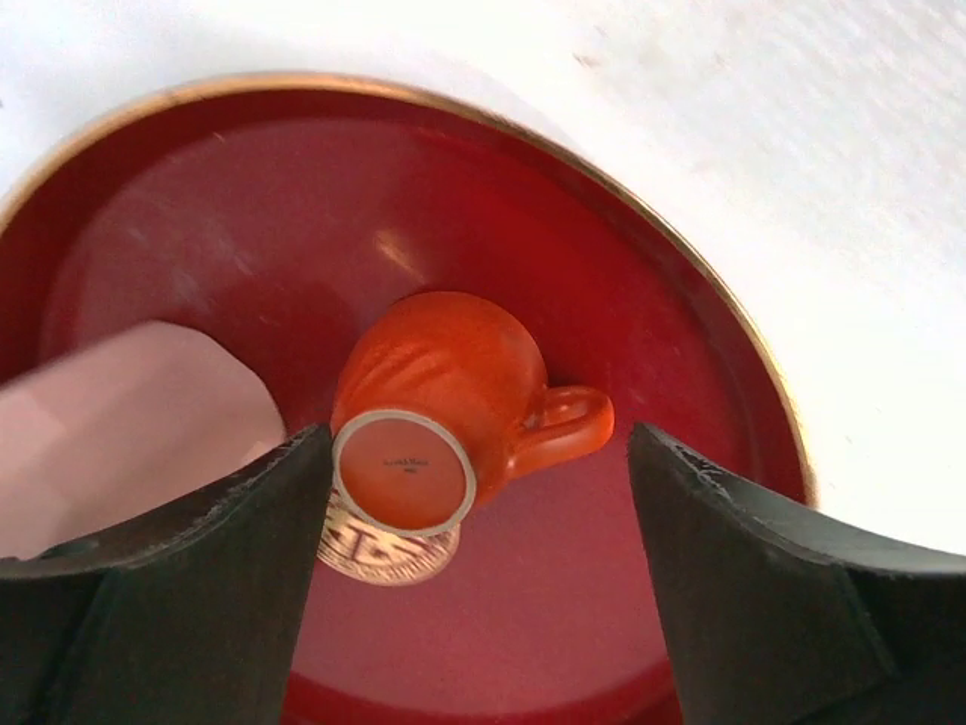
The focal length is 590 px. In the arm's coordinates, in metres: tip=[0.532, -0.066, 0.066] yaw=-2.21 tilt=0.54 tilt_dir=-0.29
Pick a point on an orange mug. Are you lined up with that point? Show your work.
Orange mug: at (446, 385)
Going straight down, the gripper lands at: (480, 437)
Error right in the picture ≈ -0.010 m
Error up in the picture ≈ 0.013 m
Picture right, in the arm's axes = (cos(yaw), sin(yaw)) = (cos(-2.21), sin(-2.21)) = (-0.597, -0.803)
Picture up, in the arm's axes = (-sin(yaw), cos(yaw)) = (0.803, -0.597)
Move = error right * picture right + error up * picture up = -0.010 * (-0.597, -0.803) + 0.013 * (0.803, -0.597) = (0.016, 0.000) m
Target = tip + move = (0.532, -0.066) + (0.016, 0.000) = (0.548, -0.066) m
Distance to move = sqrt(0.016^2 + 0.000^2) = 0.016 m
Lined up (within 0.02 m)? 0.016 < 0.02, so yes
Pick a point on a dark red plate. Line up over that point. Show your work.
Dark red plate: at (181, 227)
Going straight down, the gripper lands at: (480, 437)
Error right in the picture ≈ -0.110 m
Error up in the picture ≈ 0.044 m
Picture right, in the arm's axes = (cos(yaw), sin(yaw)) = (cos(-2.21), sin(-2.21)) = (-0.597, -0.803)
Picture up, in the arm's axes = (-sin(yaw), cos(yaw)) = (0.803, -0.597)
Move = error right * picture right + error up * picture up = -0.110 * (-0.597, -0.803) + 0.044 * (0.803, -0.597) = (0.101, 0.062) m
Target = tip + move = (0.532, -0.066) + (0.101, 0.062) = (0.633, -0.004) m
Distance to move = sqrt(0.101^2 + 0.062^2) = 0.119 m
Lined up before moving (within 0.02 m)? 0.119 >= 0.02, so no
